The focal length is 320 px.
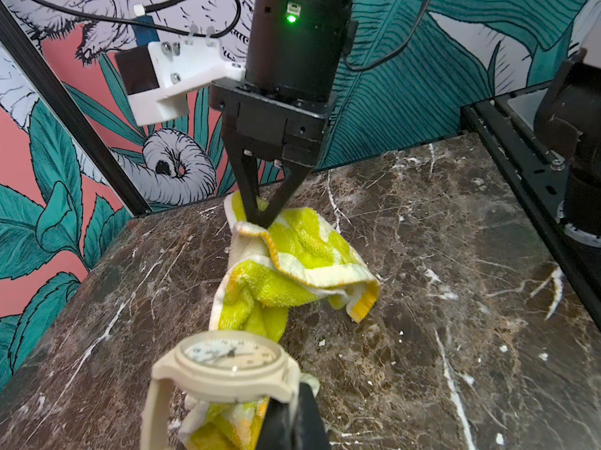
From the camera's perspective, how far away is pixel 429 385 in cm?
27.4

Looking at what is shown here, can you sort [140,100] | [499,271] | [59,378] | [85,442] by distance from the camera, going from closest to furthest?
[140,100] → [499,271] → [85,442] → [59,378]

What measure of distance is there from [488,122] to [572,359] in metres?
0.369

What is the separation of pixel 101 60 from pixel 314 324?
60.3 cm

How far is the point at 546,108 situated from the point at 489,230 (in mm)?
142

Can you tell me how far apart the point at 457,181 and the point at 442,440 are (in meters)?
0.303

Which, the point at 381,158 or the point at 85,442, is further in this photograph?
the point at 381,158

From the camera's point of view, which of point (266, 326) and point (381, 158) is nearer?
point (266, 326)

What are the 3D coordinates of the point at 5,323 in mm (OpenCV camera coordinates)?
(-475, 149, 508)

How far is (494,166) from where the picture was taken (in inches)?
17.18

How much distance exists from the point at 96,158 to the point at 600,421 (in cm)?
84.5

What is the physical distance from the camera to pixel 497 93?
549 millimetres

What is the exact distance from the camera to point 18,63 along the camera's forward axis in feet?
1.907

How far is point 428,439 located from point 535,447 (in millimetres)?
68

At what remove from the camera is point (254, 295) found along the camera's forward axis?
23.7cm

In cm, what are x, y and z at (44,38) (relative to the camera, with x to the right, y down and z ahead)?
(-47.6, -32.4, 57.8)

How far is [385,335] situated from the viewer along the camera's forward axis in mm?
318

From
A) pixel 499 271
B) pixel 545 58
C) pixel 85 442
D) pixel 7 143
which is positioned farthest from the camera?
pixel 7 143

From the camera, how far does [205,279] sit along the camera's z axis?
1.569 ft

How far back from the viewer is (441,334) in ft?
0.987

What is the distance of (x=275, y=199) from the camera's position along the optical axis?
0.699ft

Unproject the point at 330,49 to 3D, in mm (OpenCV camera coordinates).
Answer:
(16, -88, 172)

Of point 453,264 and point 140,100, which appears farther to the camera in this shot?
point 453,264
